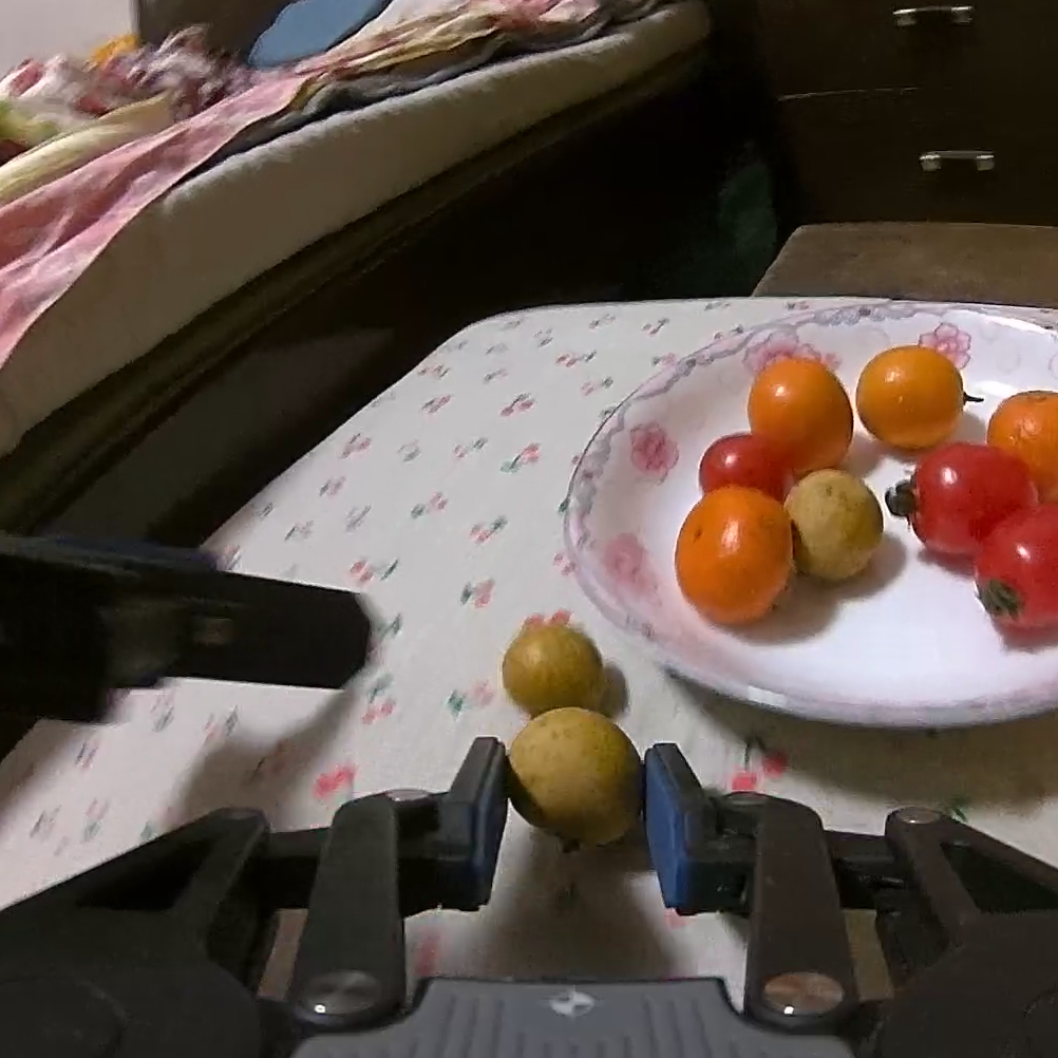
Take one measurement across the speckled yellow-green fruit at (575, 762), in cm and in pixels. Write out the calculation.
Actual size ≈ 2.4 cm
Edges: (575, 707), (575, 841)
Size in pixels = 841 - 707 = 134 px
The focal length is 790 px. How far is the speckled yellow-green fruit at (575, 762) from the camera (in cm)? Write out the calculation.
Distance = focal length · actual size / size in pixels = 790 · 2.4 / 134 = 14.1 cm
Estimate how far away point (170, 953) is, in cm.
5.6
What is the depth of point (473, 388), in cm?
37.0
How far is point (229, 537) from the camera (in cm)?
31.8
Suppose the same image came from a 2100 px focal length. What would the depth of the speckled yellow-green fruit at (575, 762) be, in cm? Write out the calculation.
Distance = focal length · actual size / size in pixels = 2100 · 2.4 / 134 = 37.6 cm
